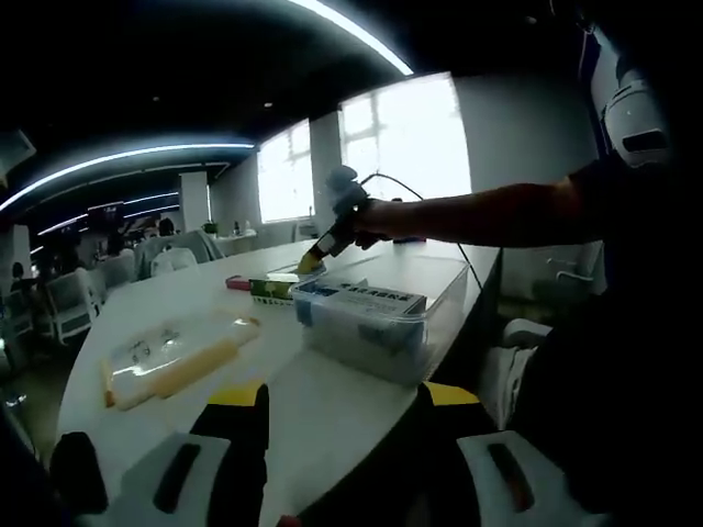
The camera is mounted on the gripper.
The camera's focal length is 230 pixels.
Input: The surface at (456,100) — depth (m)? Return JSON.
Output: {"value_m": 1.79}
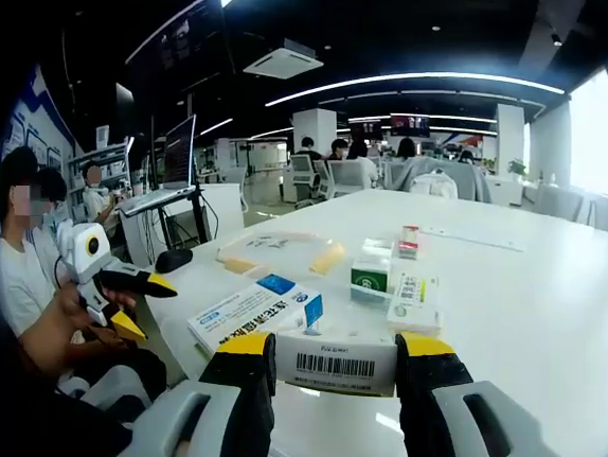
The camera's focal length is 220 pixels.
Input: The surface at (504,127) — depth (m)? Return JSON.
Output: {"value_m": 3.22}
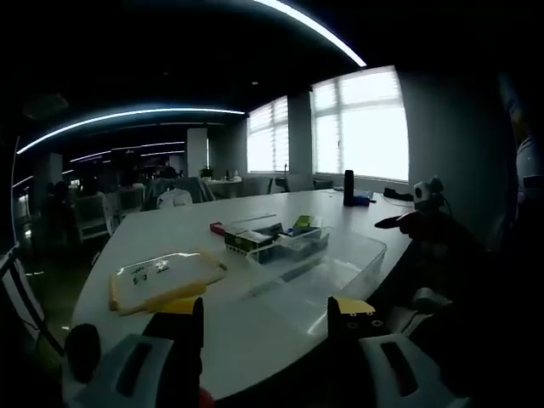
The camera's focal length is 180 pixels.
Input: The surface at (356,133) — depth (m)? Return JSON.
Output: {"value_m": 2.29}
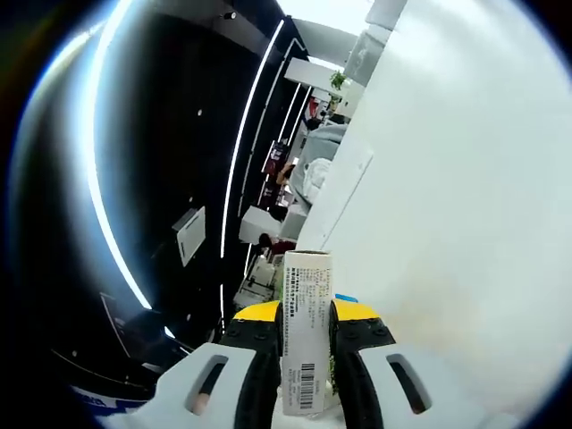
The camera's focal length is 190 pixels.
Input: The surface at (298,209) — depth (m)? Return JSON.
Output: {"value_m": 2.49}
